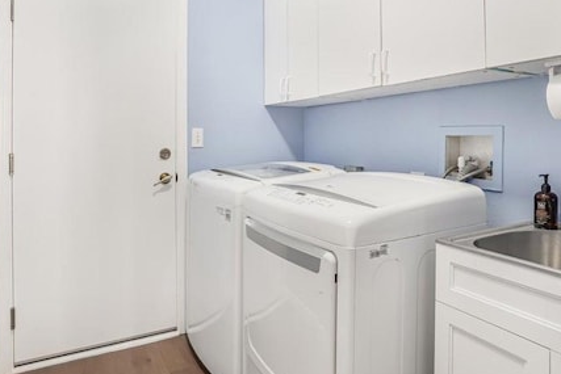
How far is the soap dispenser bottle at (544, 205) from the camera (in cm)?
135.5
